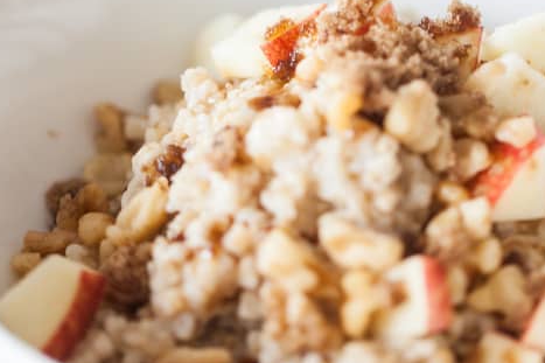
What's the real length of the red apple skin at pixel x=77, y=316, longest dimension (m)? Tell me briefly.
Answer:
Best guess, 0.014 m.
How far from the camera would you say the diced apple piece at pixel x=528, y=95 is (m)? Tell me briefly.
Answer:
0.297 m.
